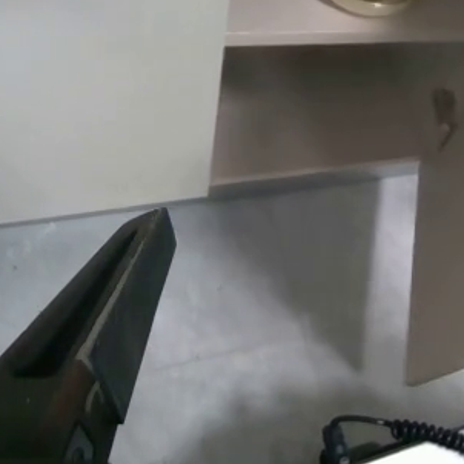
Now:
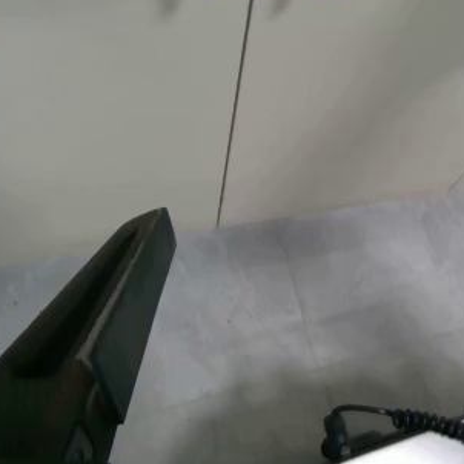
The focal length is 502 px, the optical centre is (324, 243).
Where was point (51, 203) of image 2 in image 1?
[50, 154]
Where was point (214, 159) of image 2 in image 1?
[204, 116]
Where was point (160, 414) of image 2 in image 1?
[153, 374]
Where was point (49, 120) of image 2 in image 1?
[50, 63]
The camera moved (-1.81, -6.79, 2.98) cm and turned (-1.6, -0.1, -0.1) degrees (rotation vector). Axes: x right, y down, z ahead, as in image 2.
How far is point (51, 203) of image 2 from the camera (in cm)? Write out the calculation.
In image 1: (50, 154)
Lens distortion: small
Corrected for the turn = (50, 154) rotated by (1.6, 0.1, 0.1) degrees = (50, 139)
Disparity in y = 139 - 203 = -64 px
Pixels from centre = 139 - 243 = -104 px
Depth = (focal length * move down - pixels from centre * move ahead) / disparity = (502 * (-6.79) - (-104) * 2.98) / (-64) = (-3408.58 - (-309.92)) / (-64) = -3098.66 / (-64) = 48.4 cm
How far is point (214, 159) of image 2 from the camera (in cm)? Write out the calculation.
In image 1: (204, 116)
Lens distortion: small
Corrected for the turn = (204, 116) rotated by (1.6, 0.1, 0.1) degrees = (204, 101)
Disparity in y = 101 - 159 = -58 px
Pixels from centre = 101 - 243 = -142 px
Depth = (focal length * move down - pixels from centre * move ahead) / disparity = (502 * (-6.79) - (-142) * 2.98) / (-58) = (-3408.58 - (-423.16)) / (-58) = -2985.42 / (-58) = 51.5 cm
